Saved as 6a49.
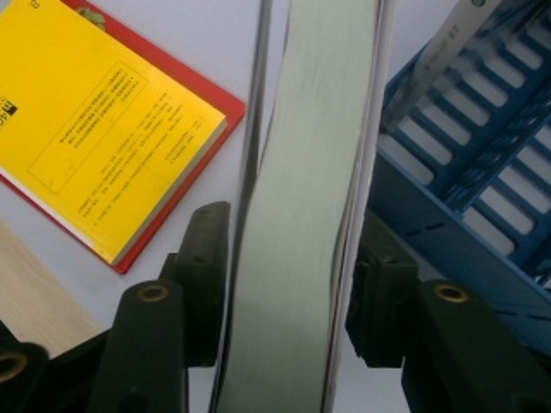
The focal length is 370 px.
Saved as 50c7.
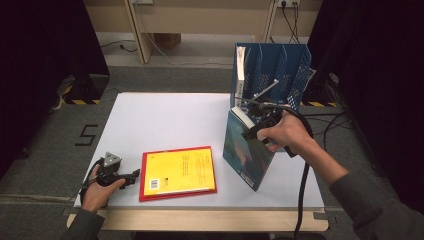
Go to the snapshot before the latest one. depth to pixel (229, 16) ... 34 cm
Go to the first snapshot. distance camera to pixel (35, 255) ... 30 cm
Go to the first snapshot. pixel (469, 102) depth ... 33 cm
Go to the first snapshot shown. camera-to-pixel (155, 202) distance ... 28 cm
